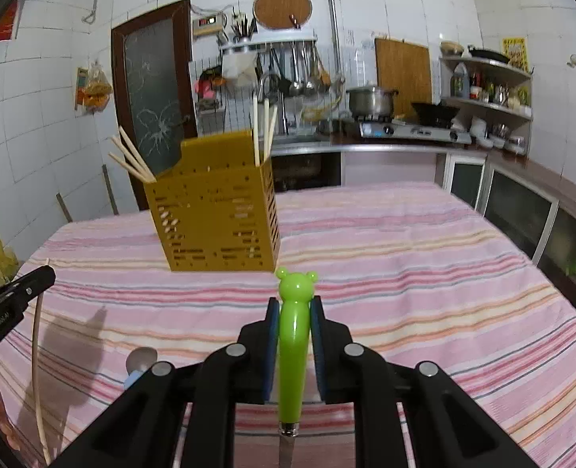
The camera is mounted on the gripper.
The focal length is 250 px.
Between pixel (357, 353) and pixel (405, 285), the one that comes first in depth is pixel (357, 353).
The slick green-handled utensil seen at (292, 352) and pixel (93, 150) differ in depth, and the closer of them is the slick green-handled utensil seen at (292, 352).
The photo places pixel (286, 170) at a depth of 1135 millimeters.
